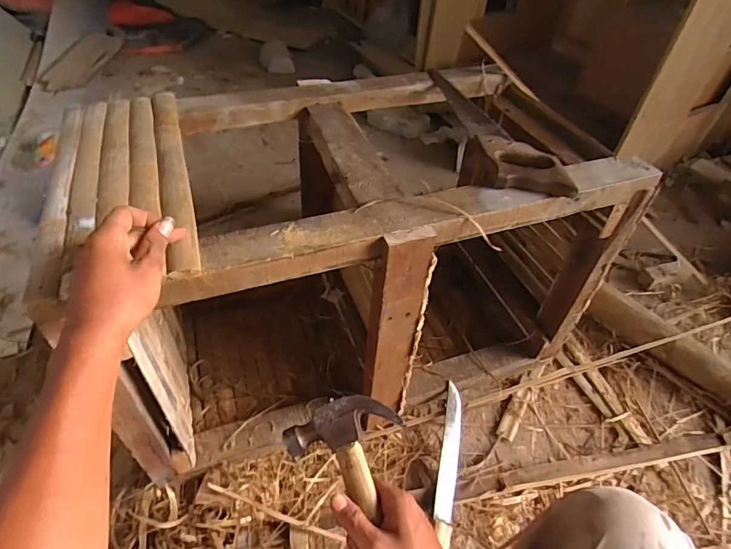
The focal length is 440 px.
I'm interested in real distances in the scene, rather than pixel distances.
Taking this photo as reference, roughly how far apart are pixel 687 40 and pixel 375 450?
116.0 centimetres

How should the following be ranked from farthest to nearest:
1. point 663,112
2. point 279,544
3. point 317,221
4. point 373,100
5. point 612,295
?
point 663,112 → point 612,295 → point 373,100 → point 279,544 → point 317,221

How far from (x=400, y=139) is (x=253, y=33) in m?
1.149

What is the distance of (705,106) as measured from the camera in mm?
1286

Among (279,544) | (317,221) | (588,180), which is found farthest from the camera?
(279,544)

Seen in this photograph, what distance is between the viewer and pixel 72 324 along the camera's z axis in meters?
0.331

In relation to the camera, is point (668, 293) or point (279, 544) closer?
point (279, 544)

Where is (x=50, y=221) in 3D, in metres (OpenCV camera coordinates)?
(-0.338, -0.057, 0.469)

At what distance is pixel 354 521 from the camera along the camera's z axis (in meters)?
0.398

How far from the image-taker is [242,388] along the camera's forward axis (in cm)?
85.5

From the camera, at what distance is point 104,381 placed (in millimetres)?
318

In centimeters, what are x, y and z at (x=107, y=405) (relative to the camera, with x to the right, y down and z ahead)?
(-18.4, 9.4, 31.3)

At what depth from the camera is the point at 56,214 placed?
0.477 metres

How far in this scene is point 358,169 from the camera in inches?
23.91

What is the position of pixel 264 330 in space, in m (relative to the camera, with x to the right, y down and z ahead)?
(-0.221, 0.122, 0.955)

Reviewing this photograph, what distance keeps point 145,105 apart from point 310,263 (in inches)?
16.13

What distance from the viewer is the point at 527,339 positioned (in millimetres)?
883

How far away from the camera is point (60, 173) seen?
529mm

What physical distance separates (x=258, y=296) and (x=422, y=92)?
1.861 ft

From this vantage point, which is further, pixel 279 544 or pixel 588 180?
pixel 279 544

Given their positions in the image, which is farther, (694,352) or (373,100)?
(694,352)

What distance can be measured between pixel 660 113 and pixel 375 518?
126.2 cm

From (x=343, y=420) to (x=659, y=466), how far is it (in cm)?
67.3
